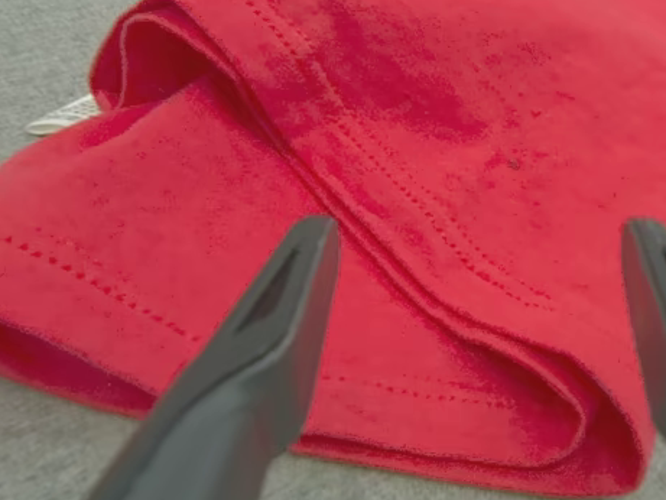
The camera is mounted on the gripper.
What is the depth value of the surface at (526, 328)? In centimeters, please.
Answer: around 13.7 cm
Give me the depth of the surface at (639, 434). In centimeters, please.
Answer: around 12.4 cm
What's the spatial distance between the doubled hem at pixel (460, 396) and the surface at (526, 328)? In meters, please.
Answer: around 0.019 m
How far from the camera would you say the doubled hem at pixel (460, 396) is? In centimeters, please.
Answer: around 13.8 cm
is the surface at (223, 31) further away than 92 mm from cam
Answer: yes
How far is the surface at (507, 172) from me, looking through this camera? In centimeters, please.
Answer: around 16.8 cm
